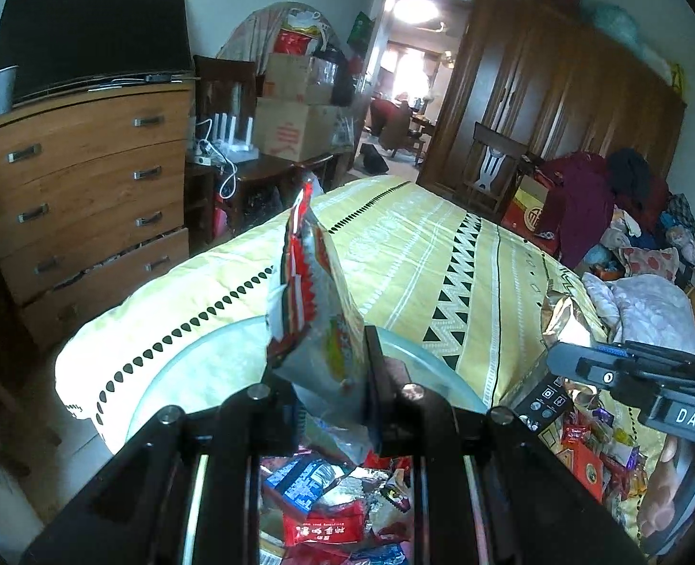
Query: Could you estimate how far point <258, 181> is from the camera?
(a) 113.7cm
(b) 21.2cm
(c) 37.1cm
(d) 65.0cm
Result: a
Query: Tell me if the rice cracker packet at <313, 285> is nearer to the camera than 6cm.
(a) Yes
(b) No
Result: b
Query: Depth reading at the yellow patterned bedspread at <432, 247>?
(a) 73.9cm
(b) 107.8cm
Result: a
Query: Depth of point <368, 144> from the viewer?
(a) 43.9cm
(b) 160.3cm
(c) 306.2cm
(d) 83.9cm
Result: c
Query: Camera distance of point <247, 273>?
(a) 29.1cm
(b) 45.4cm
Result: b
